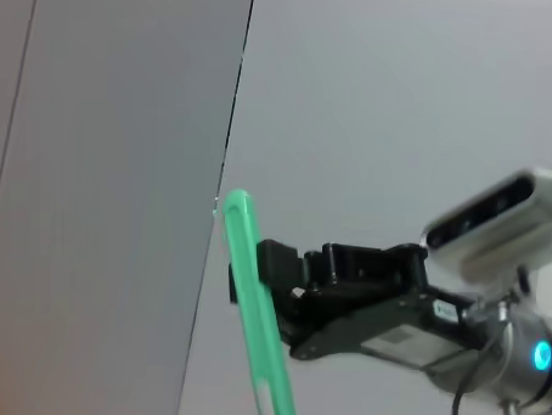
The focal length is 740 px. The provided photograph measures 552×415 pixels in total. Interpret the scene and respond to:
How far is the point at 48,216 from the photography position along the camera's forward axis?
0.64 meters

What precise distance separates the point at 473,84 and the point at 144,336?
19.20 inches

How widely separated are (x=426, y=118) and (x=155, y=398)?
46.9 cm

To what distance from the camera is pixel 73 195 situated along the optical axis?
2.207 feet

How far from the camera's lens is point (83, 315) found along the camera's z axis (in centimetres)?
71.1

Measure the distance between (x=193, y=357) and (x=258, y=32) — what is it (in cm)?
43.4

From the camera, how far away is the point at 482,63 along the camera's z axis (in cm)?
90.1

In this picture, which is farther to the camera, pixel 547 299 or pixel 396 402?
pixel 547 299

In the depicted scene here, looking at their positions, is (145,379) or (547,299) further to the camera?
(547,299)

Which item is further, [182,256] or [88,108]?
[182,256]

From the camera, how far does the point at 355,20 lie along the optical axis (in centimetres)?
95.5

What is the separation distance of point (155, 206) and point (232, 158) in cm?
18.1

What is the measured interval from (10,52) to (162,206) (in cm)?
29.6

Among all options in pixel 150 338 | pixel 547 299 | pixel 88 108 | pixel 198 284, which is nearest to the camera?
pixel 88 108

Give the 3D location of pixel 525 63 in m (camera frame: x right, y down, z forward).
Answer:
(0.291, -0.167, 0.888)

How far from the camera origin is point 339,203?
92.2 cm

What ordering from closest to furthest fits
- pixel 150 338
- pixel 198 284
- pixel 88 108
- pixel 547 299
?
pixel 88 108 → pixel 150 338 → pixel 198 284 → pixel 547 299

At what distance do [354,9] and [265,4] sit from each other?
120 millimetres

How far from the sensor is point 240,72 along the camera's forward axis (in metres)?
0.99

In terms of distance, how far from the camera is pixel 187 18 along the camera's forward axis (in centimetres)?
84.4

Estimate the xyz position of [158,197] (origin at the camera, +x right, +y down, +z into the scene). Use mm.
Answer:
(-131, -11, 824)

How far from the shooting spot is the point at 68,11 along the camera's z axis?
63.8 centimetres

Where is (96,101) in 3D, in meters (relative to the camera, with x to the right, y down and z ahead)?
(-0.167, -0.099, 0.692)
